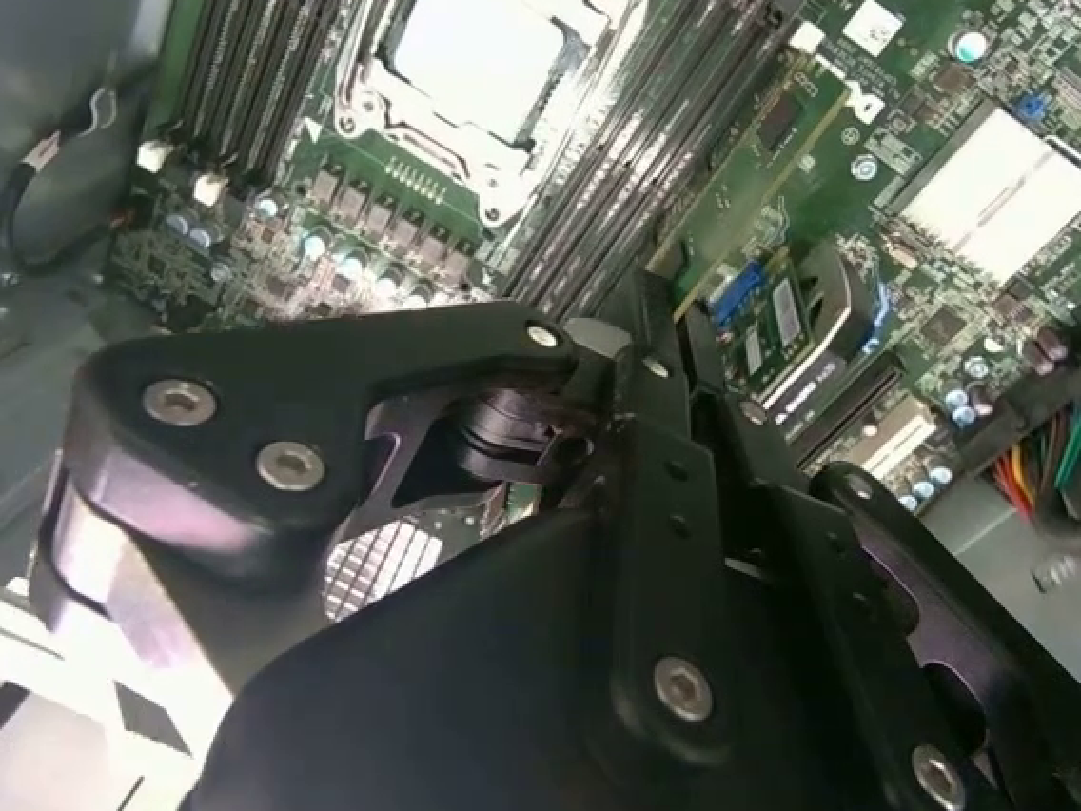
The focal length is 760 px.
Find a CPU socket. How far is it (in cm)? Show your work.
Location: (491, 35)
Endpoints: (359, 9), (608, 98)
Apparent span = sqrt((608 - 359)**2 + (98 - 9)**2) = 264 px
Real span ~ 8.1 cm
Distance from the camera = focal length * real span / apparent span = 760 * 8.1 / 264 = 23.3 cm
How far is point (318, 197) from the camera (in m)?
0.264
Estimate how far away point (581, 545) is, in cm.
8.6
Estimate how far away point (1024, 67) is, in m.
0.220
